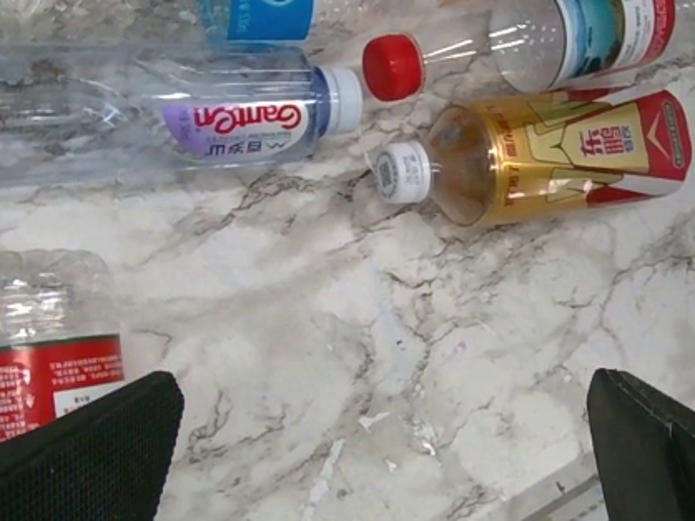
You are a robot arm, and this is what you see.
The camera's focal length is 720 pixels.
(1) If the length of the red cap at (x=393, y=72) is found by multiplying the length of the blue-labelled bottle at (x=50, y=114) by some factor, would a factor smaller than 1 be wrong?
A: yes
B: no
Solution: B: no
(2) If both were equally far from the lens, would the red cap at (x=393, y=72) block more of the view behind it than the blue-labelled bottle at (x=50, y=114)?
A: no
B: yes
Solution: A: no
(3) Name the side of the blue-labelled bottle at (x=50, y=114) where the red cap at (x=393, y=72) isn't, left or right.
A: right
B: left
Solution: B: left
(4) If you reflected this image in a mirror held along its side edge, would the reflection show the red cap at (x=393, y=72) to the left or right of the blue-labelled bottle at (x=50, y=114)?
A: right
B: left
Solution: B: left
